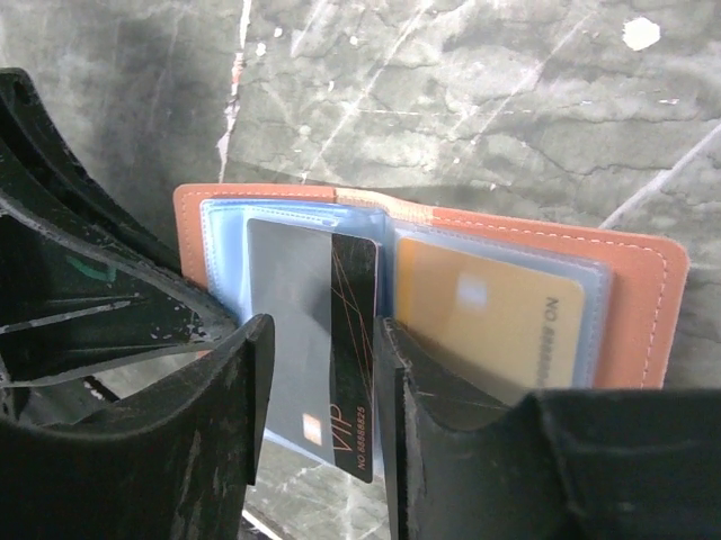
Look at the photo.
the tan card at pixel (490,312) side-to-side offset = 4.4cm to the right
